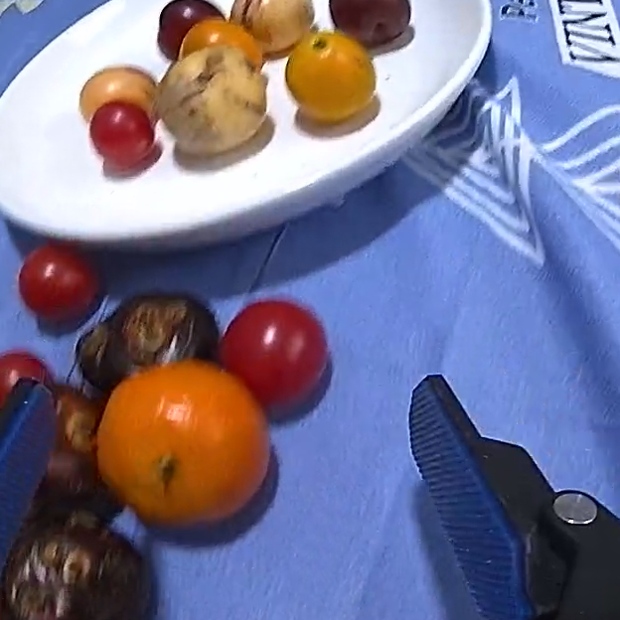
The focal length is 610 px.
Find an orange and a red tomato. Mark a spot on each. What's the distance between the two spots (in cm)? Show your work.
Orange: pixel (183, 435), depth: about 14.2 cm
Red tomato: pixel (277, 350), depth: about 16.8 cm
Difference across the image: about 2.9 cm
Depth difference = 16.8 - 14.2 = 2.6 cm
Total distance = sqrt(difference across the image^2 + depth difference^2) = sqrt(2.9^2 + 2.6^2) = 3.9 cm
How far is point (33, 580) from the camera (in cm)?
13.4
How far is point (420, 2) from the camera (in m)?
0.289
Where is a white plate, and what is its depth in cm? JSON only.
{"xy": [40, 166], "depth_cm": 29.1}
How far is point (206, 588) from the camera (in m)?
0.147
